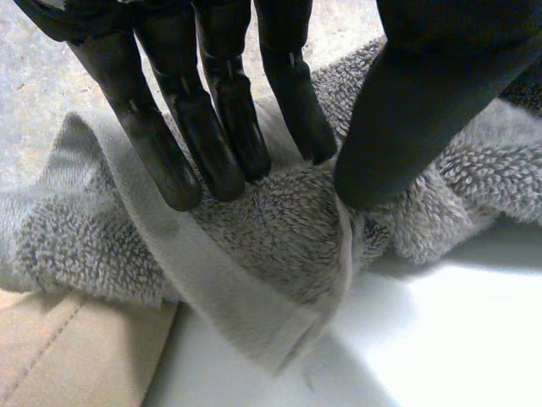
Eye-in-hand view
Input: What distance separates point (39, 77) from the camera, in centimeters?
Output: around 46.3 centimeters
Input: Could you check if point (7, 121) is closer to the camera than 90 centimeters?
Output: yes
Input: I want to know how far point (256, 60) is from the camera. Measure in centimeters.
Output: around 59.1 centimeters
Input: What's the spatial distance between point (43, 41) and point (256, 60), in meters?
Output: around 0.319 meters
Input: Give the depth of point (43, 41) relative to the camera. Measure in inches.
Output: around 17.9 inches
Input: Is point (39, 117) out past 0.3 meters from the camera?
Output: yes
